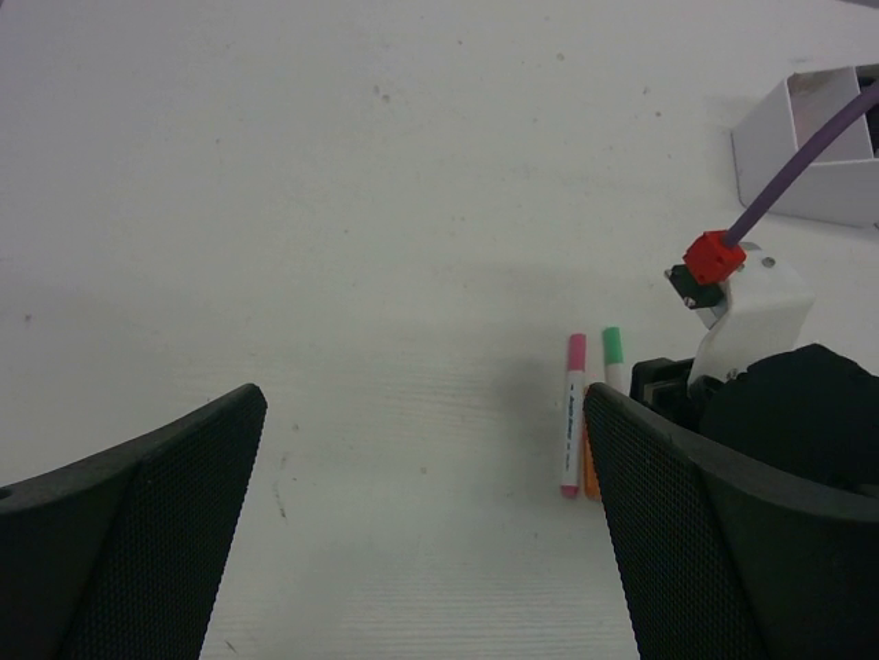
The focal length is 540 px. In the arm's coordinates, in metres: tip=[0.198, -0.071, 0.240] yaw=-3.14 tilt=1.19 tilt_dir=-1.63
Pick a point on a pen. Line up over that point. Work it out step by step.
Pen: pixel (574, 384)
Where the gripper would land: (376, 485)
Error right in the image ≈ 0.145 m
Error up in the image ≈ 0.075 m
Image right, in the arm's axes = (cos(yaw), sin(yaw)) = (cos(-3.14), sin(-3.14)) = (-1.000, -0.002)
Image up, in the arm's axes = (-sin(yaw), cos(yaw)) = (0.002, -1.000)
Move = error right × image right + error up × image up = 0.145 × (-1.000, -0.002) + 0.075 × (0.002, -1.000) = (-0.145, -0.075) m
Goal = tip + move = (0.198, -0.071) + (-0.145, -0.075) = (0.053, -0.146) m
Length of the move = √((-0.145)² + (-0.075)²) = 0.163 m
Lined up before moving (within 0.02 m)? 0.163 ≥ 0.02, so no
